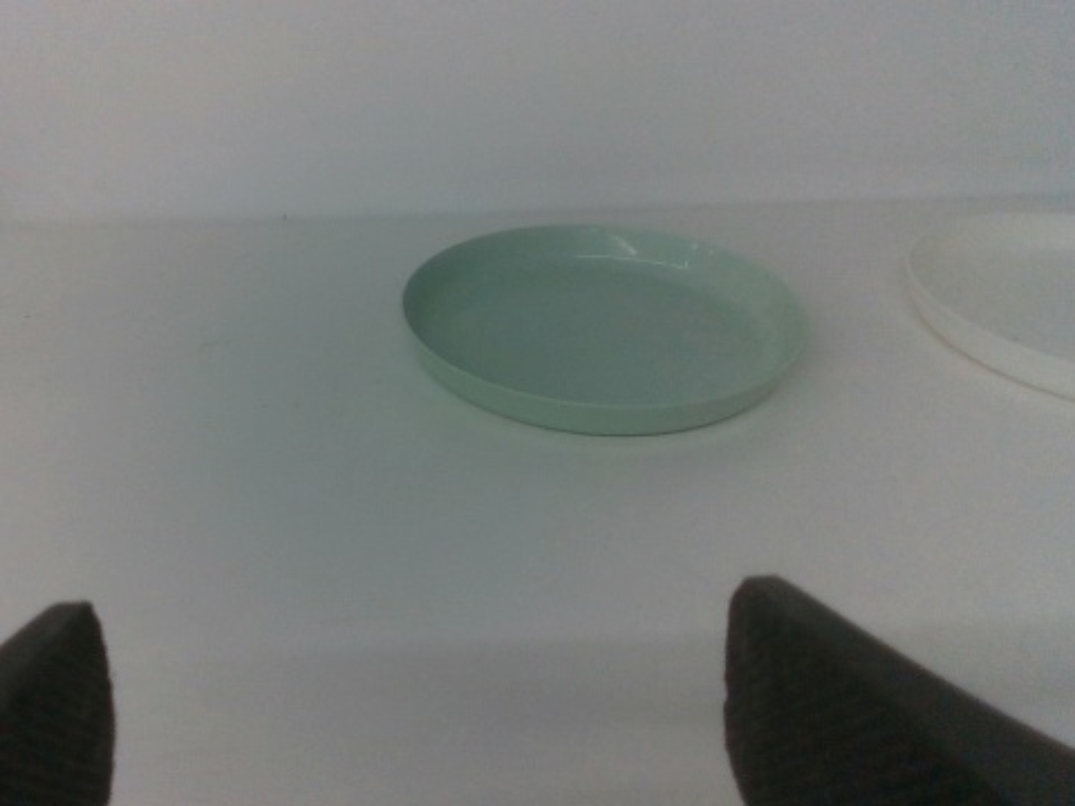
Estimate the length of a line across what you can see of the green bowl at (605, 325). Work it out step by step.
True size ≈ 18.4 cm
Edge pixels: (410, 330), (807, 330)
Size in the image = 807 − 410 = 397 px
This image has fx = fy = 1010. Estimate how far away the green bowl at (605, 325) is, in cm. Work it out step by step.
Depth = focal length × true size ÷ size in the image = 1010 × 18.4 ÷ 397 = 46.8 cm
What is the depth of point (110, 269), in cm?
57.8
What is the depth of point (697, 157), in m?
0.624
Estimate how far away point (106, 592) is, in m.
0.347
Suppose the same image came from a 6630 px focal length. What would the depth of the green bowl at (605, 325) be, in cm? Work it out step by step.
Depth = focal length × true size ÷ size in the image = 6630 × 18.4 ÷ 397 = 307.3 cm
